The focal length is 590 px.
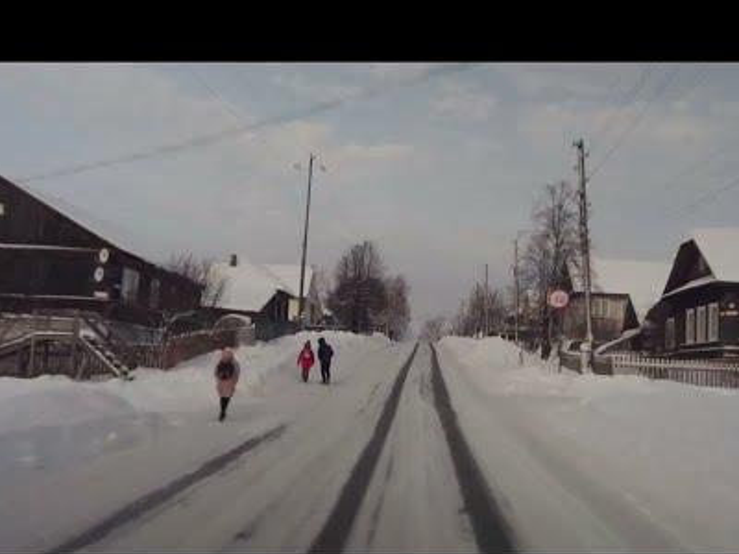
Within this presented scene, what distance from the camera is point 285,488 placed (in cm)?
678

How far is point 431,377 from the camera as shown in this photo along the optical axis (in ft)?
78.7

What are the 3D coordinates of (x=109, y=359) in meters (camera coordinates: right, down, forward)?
(-8.27, 2.72, 20.50)

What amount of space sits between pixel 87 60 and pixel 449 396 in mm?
15561

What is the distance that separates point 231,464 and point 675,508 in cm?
566

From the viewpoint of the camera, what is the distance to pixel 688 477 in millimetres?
6849

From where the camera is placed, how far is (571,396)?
17.3 meters

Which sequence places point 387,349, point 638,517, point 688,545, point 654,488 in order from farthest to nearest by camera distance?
point 387,349 → point 654,488 → point 638,517 → point 688,545

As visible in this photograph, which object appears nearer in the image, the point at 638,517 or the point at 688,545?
the point at 688,545

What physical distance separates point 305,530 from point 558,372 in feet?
72.7

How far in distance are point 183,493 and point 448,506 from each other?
2.81 meters

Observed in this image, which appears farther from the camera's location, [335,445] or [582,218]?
[582,218]

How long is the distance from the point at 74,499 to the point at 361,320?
232 ft

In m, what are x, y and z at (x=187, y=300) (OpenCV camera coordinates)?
(-9.94, 1.36, 34.80)

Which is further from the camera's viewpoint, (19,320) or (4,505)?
(19,320)

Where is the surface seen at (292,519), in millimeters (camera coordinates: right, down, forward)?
(-690, 2246, 5494)

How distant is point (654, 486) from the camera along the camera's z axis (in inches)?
255

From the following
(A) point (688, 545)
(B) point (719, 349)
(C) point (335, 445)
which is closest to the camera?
(A) point (688, 545)

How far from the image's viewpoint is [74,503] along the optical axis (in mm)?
6175

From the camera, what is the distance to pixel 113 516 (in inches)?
224

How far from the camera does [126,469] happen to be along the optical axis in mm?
7847

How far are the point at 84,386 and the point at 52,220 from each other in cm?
1052

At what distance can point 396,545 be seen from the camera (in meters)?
4.93
